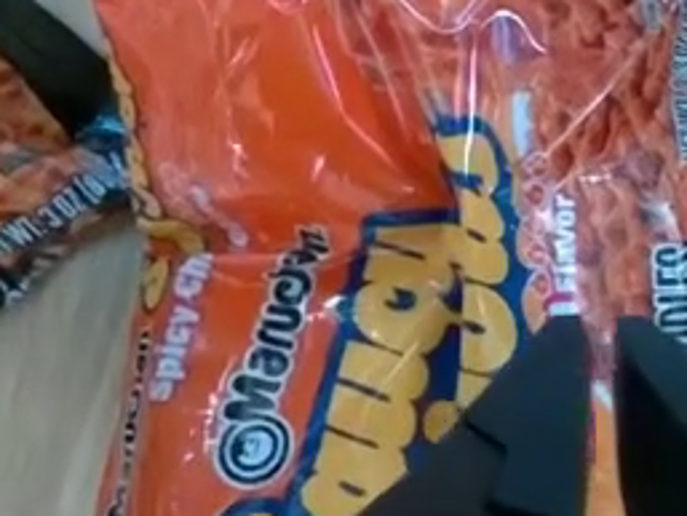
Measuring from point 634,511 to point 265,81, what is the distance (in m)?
0.09

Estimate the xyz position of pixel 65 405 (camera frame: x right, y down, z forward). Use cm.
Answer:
(-5.2, 2.8, 18.3)

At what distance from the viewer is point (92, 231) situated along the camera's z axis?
176 millimetres

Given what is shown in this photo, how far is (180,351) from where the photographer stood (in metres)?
0.15

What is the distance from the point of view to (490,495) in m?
0.06

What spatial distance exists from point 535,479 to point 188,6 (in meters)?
0.10

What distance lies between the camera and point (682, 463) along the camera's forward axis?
70 mm

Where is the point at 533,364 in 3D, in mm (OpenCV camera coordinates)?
(20, 11, 88)

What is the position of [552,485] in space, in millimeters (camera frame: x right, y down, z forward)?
(15, 17, 63)

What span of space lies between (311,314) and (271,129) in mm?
31

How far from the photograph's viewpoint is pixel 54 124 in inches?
6.35

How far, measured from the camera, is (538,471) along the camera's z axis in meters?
0.07

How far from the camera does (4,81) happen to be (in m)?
0.16

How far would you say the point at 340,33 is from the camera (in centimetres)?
14.1

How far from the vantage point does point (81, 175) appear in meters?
0.16

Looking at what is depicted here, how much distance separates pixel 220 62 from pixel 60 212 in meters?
0.04

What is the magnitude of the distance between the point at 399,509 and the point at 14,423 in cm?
13.7
